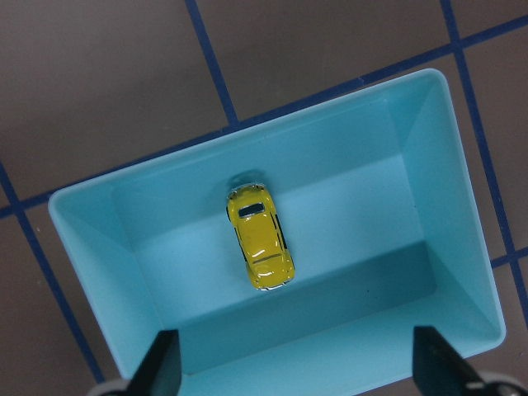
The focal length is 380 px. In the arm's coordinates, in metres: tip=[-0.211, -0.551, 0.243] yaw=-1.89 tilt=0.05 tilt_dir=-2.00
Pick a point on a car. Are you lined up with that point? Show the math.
Car: at (252, 212)
Where the gripper would land: (267, 236)
Gap right in the image ~ -0.014 m
Gap up in the image ~ 0.025 m
Image right, in the arm's axes = (cos(yaw), sin(yaw)) = (cos(-1.89), sin(-1.89)) = (-0.314, -0.949)
Image up, in the arm's axes = (-sin(yaw), cos(yaw)) = (0.949, -0.314)
Move = gap right * image right + gap up * image up = -0.014 * (-0.314, -0.949) + 0.025 * (0.949, -0.314) = (0.028, 0.005) m
Goal = tip + move = (-0.211, -0.551) + (0.028, 0.005) = (-0.183, -0.546) m
Length of the move = sqrt(0.028**2 + 0.005**2) = 0.028 m
Lined up (within 0.02 m)? 0.028 >= 0.02, so no
